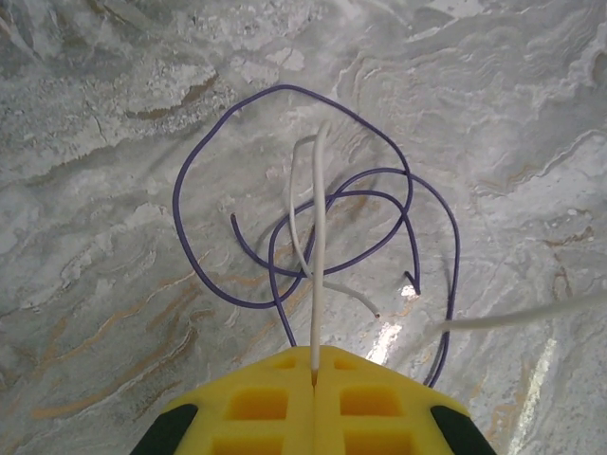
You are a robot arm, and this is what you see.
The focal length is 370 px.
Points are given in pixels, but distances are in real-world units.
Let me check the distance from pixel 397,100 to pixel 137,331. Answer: 148mm
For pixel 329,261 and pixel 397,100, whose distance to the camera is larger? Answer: Pixel 397,100
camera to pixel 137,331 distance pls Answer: 125mm
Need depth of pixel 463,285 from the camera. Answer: 166mm
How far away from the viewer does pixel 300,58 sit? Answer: 166mm
